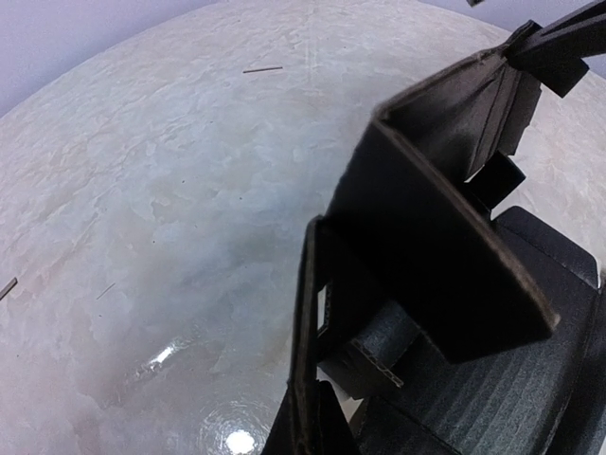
For this photo, is point (x=60, y=302) or point (x=387, y=400) closer to the camera?
Answer: Point (x=387, y=400) sits closer.
Kindly provide the distance between point (x=129, y=360) and point (x=50, y=157). Measure in millimetres.
Answer: They're about 199 millimeters apart.
How far does point (x=129, y=360) lie from the point of view of this shot? Measure in millimetres.
Answer: 124 millimeters from the camera.
Give me the range from the camera to point (x=259, y=435). Measure in millimetres.
Answer: It's about 107 millimeters away.
